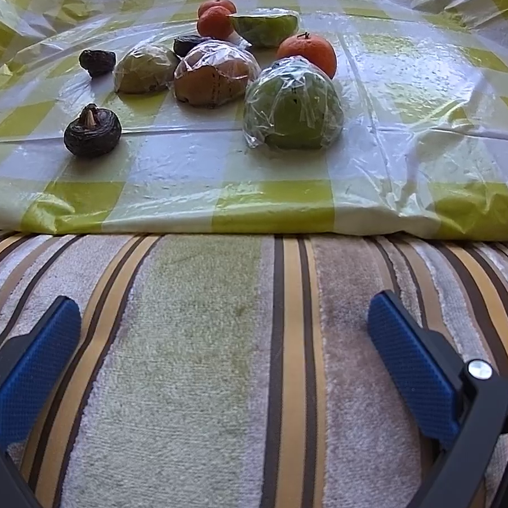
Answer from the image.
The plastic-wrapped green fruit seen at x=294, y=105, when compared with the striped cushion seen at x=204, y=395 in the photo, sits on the right.
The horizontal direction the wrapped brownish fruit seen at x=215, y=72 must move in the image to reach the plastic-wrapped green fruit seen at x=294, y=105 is right.
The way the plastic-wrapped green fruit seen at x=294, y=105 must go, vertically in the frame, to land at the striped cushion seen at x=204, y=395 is down.
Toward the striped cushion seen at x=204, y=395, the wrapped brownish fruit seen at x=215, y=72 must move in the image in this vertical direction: down.
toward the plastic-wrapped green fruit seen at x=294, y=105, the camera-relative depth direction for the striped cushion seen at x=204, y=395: farther
